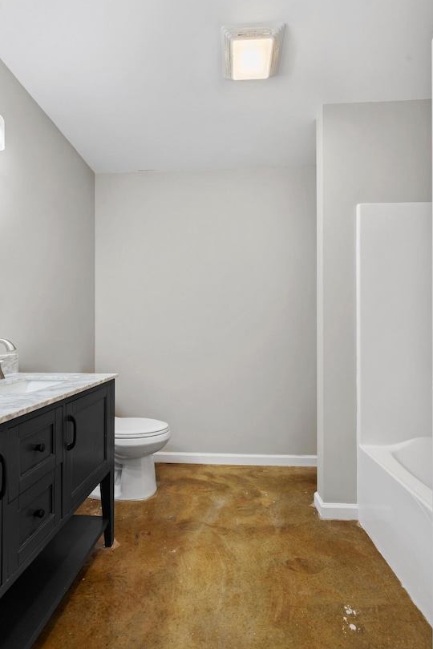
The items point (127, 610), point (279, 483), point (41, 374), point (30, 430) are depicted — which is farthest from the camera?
point (279, 483)

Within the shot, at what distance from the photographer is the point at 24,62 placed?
2.03 meters

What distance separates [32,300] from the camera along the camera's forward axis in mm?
2342

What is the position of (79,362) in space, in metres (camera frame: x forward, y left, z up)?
(3.07, 0.99, -0.28)

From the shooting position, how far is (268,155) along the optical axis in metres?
3.10

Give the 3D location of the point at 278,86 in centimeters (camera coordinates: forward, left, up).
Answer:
(223, -33, 125)

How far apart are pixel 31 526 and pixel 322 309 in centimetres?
180

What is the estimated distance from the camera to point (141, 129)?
271 cm

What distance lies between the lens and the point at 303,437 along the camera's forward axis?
3280mm

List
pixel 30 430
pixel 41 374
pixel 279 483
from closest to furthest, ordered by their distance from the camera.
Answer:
pixel 30 430, pixel 41 374, pixel 279 483

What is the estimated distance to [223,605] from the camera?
5.34ft

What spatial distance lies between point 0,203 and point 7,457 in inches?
53.5

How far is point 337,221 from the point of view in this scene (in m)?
2.41

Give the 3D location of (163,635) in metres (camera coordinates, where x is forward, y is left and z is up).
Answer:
(1.46, 0.18, -1.09)

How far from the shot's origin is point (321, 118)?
244 centimetres

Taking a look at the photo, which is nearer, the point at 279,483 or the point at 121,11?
the point at 121,11

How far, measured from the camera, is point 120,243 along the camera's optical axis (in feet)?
11.2

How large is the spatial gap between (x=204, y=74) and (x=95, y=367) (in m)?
2.25

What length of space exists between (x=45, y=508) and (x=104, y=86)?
204cm

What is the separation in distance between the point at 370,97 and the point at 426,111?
0.33m

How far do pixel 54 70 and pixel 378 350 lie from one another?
2216 millimetres

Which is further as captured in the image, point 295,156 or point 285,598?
point 295,156

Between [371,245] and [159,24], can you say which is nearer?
[159,24]
